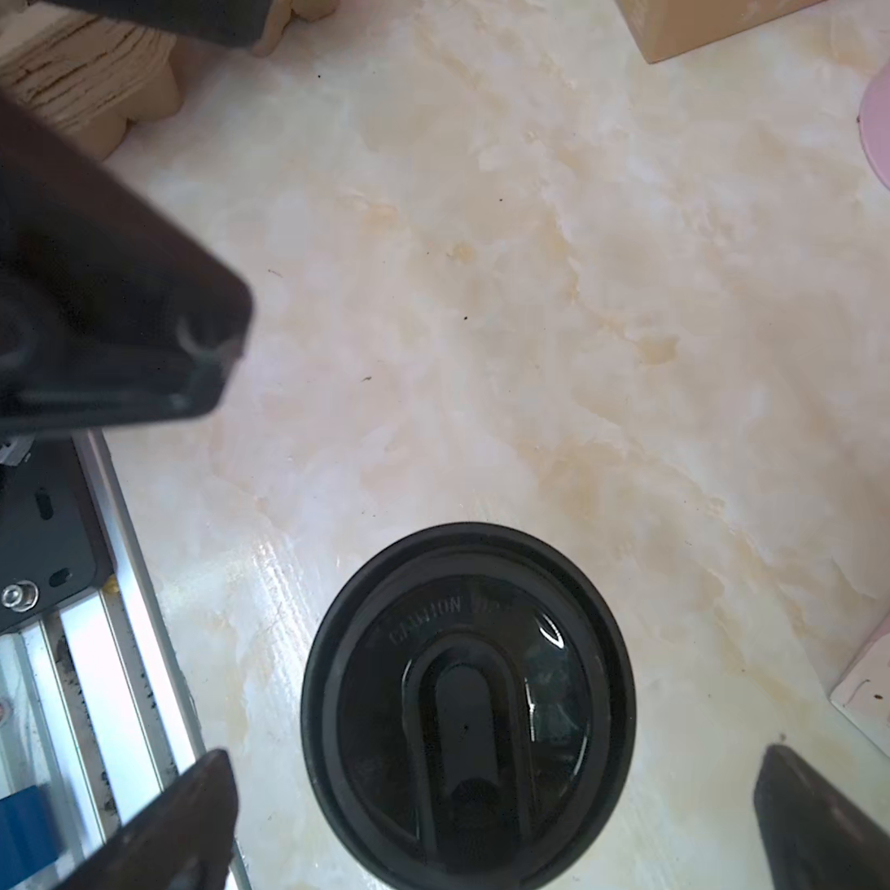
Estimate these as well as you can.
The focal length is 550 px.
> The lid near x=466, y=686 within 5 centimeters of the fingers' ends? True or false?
true
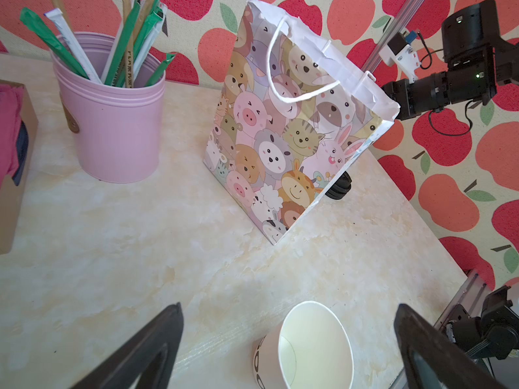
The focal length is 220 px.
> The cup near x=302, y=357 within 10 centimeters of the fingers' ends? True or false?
false
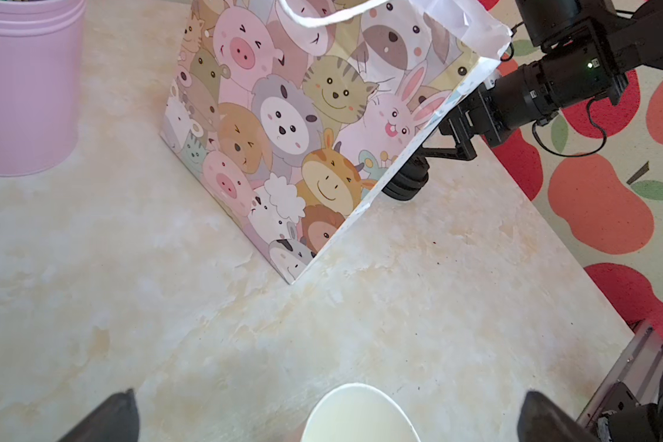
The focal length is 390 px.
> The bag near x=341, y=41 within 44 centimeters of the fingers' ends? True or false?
true
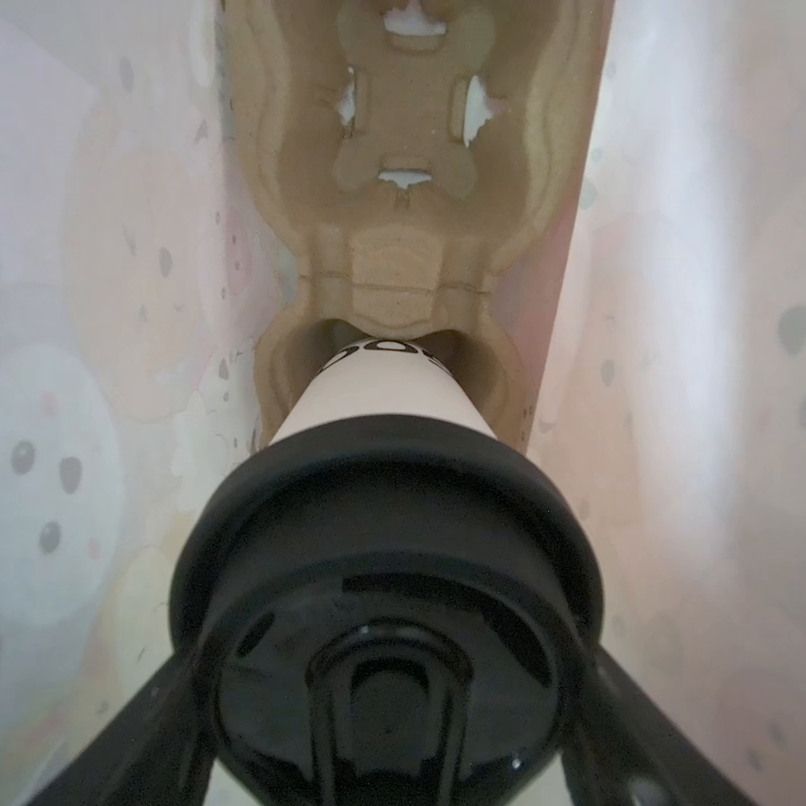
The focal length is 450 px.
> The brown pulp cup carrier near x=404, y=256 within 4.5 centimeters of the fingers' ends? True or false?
false
